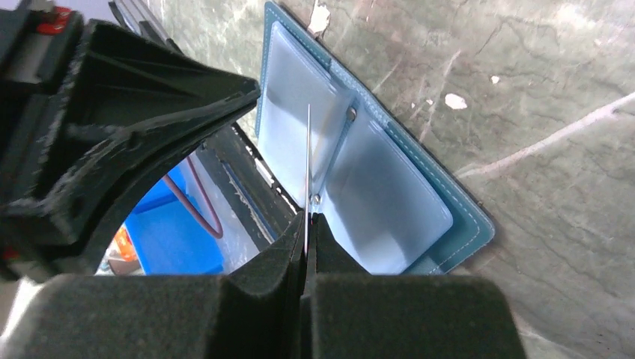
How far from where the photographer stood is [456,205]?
123 mm

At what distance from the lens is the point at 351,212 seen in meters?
0.176

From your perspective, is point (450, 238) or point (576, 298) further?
point (450, 238)

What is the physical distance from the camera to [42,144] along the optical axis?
0.105m

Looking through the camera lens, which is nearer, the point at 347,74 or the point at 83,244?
the point at 83,244

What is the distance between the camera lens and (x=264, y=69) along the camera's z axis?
213 millimetres

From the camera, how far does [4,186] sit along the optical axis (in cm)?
9.4

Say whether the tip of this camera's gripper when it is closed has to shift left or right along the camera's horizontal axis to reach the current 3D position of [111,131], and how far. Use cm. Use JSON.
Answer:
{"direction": "left", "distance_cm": 7.3}

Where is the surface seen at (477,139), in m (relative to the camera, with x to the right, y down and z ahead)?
(0.052, -0.013, 0.110)

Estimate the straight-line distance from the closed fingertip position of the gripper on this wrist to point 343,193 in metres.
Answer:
0.034

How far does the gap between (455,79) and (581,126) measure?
0.129ft

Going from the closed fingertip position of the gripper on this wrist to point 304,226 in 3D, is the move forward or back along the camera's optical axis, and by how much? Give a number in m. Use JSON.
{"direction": "back", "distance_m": 0.028}

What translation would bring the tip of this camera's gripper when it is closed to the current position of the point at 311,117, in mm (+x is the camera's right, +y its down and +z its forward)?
(0, -51, 23)

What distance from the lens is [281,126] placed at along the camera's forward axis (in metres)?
0.206

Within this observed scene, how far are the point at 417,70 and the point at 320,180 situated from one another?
89 millimetres

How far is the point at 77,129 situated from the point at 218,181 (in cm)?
27.2

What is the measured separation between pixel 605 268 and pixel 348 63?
11.9 cm

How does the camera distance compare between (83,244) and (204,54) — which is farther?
(204,54)

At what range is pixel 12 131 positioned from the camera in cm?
11.1

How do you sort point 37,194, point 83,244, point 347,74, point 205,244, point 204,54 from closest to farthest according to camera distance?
point 37,194 → point 83,244 → point 347,74 → point 204,54 → point 205,244

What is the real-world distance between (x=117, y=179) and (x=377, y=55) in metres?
0.120

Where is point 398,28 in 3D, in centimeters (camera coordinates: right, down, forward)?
(2.8, -5.6, 12.1)

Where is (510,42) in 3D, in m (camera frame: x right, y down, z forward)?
(0.054, -0.039, 0.092)

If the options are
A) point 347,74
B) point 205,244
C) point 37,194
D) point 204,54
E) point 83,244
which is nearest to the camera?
point 37,194

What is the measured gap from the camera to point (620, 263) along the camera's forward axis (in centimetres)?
8.9

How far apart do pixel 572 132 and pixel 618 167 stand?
13 mm

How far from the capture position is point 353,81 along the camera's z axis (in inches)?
5.77
